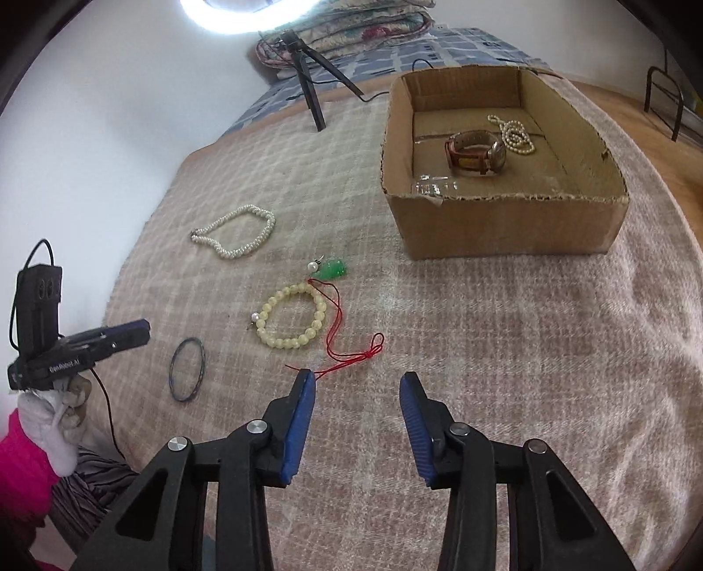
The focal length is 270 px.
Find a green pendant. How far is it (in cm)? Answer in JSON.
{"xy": [333, 268], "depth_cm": 21.9}
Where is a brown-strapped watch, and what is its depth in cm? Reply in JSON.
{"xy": [467, 155], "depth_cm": 19.1}
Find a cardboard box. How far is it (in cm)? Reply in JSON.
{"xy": [560, 199], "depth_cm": 10.3}
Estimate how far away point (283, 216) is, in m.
0.28
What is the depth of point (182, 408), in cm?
21.8
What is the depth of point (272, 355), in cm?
20.5
